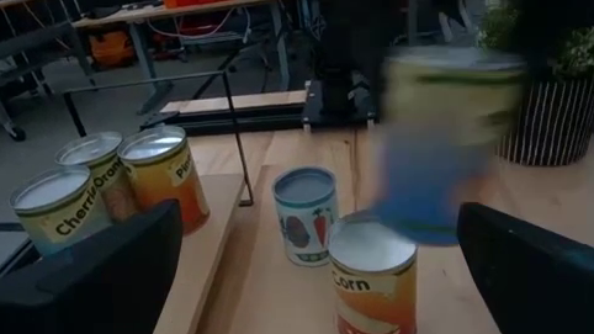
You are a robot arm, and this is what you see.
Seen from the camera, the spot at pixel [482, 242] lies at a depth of 4 inches.
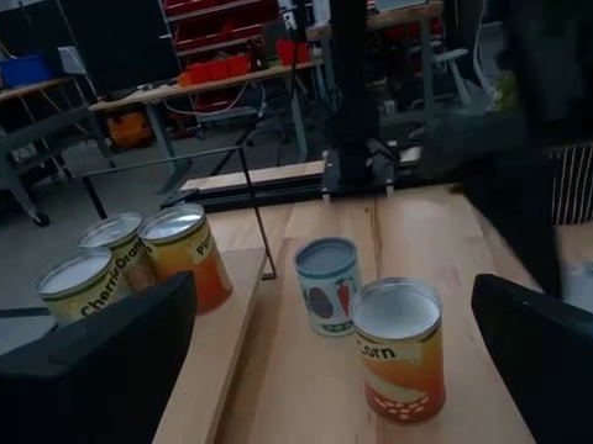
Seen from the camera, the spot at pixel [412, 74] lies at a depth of 127 inches.
